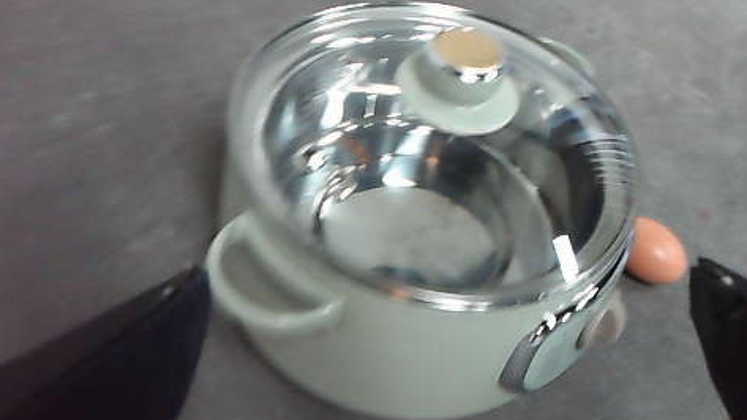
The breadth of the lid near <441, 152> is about 0.24 m.
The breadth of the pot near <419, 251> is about 0.22 m.
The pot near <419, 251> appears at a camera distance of 0.49 m.
